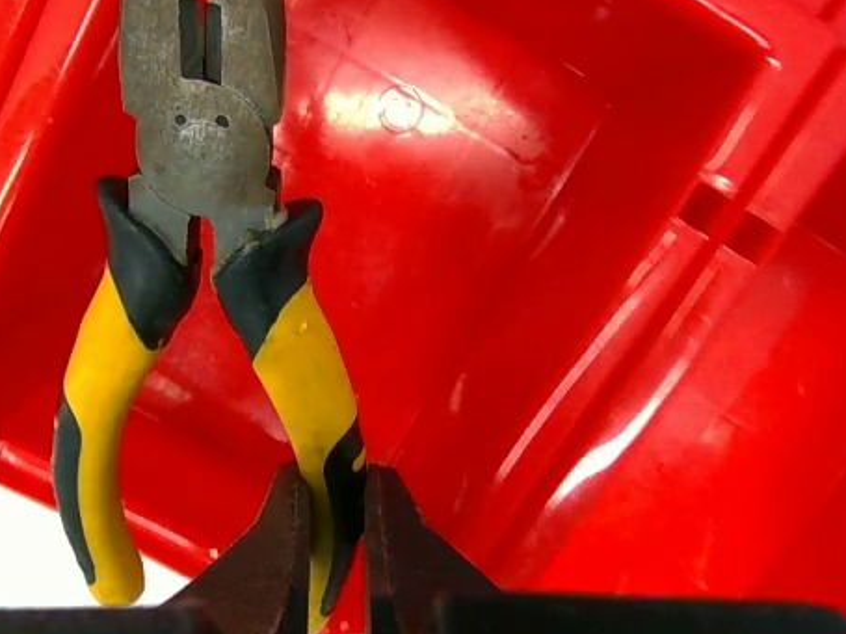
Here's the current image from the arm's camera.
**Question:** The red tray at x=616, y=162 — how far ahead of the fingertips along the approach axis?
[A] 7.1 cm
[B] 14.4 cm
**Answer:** A

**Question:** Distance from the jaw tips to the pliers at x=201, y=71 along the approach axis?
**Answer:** 1.0 cm

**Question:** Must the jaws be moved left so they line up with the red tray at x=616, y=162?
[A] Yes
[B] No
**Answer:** B

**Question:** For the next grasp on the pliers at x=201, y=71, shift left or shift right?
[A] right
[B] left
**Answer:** B

